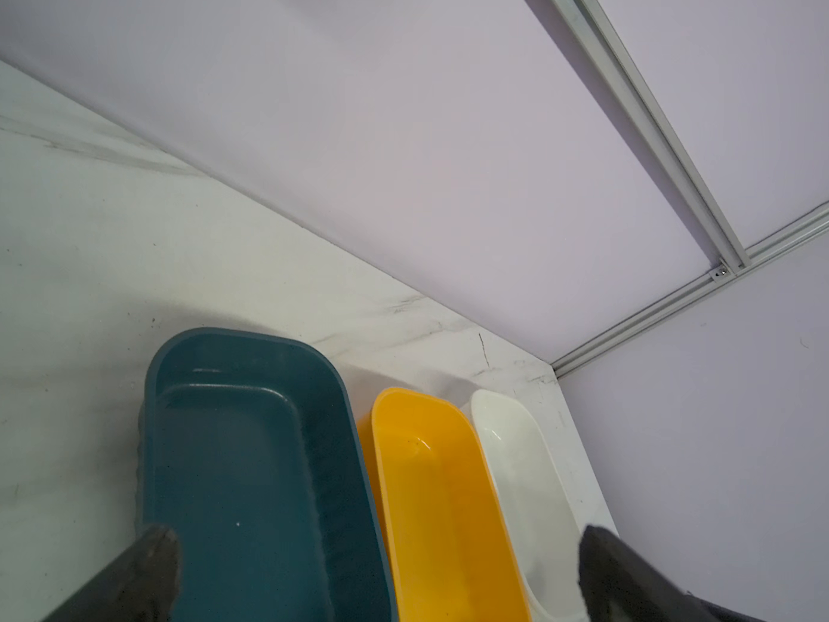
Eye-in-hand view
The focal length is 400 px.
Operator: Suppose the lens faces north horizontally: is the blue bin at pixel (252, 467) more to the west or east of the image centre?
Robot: west
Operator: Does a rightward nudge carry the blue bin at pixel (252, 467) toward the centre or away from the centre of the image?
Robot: toward the centre
